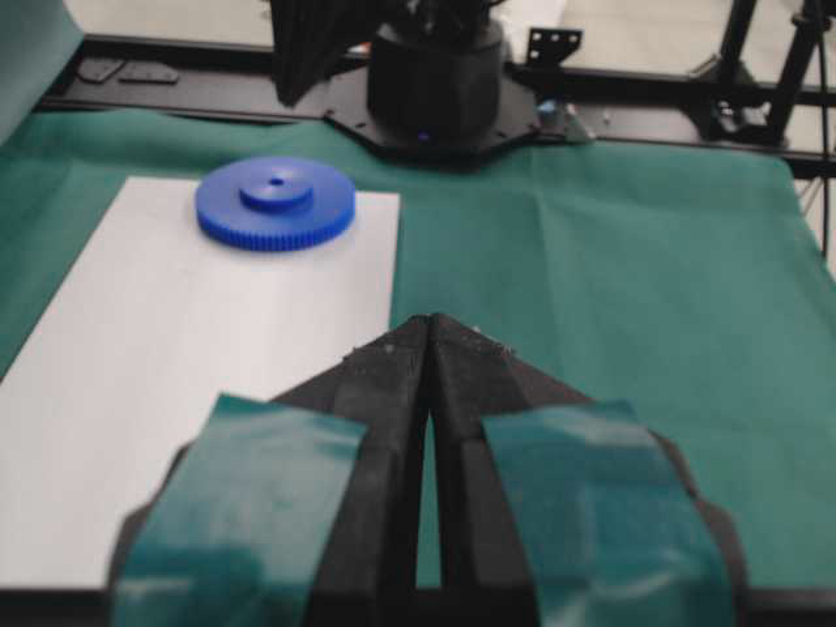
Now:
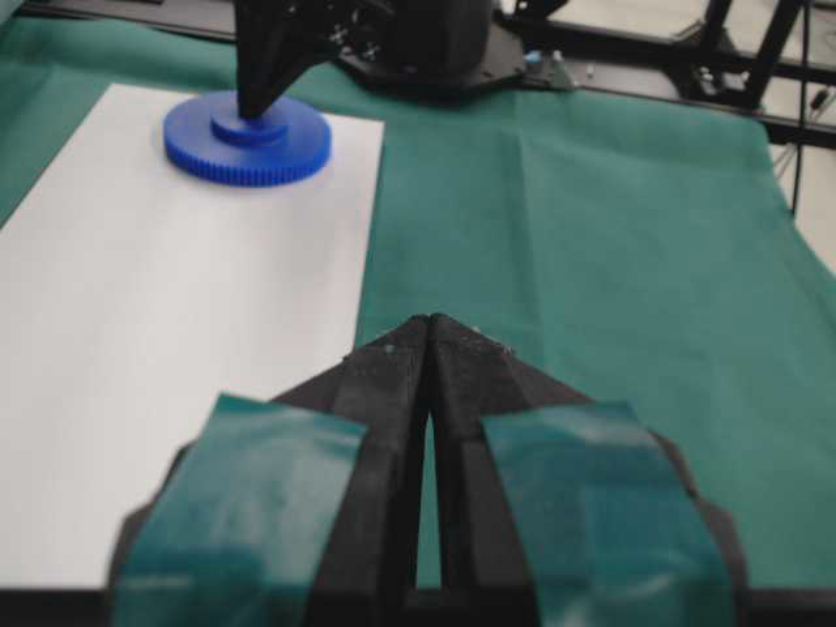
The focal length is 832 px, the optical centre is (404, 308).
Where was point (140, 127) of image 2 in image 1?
[159, 220]
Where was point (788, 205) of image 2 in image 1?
[818, 247]
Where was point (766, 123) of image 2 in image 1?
[789, 160]
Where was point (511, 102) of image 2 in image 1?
[526, 160]
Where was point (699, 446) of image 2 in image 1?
[738, 524]
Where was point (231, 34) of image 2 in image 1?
[246, 113]
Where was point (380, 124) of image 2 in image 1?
[396, 196]
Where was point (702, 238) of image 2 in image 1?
[730, 291]
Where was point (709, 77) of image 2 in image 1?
[730, 112]
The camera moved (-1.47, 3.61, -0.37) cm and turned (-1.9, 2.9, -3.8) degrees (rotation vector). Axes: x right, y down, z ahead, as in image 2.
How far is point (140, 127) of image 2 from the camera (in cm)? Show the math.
Match in image 1: (159, 220)
Lens distortion: small
Without the rotation = (159, 220) rotated by (1.9, -2.9, 3.8) degrees = (119, 173)
Parallax in y = 173 − 127 = 46 px
Pixels from centre = 173 − 308 = -135 px
Depth = (focal length × move down − pixels from centre × move ahead) / parallax = (832 × 3.61 − (-135) × (-0.37)) / 46 = (3003.52 − 49.95) / 46 = 2953.57 / 46 = 64.2 cm
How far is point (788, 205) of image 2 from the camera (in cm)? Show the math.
Match in image 1: (818, 247)
Lens distortion: small
Without the rotation = (818, 247) rotated by (1.9, -2.9, 3.8) degrees = (772, 247)
Parallax in y = 247 − 205 = 42 px
Pixels from centre = 247 − 308 = -61 px
Depth = (focal length × move down − pixels from centre × move ahead) / parallax = (832 × 3.61 − (-61) × (-0.37)) / 42 = (3003.52 − 22.57) / 42 = 2980.95 / 42 = 71.0 cm
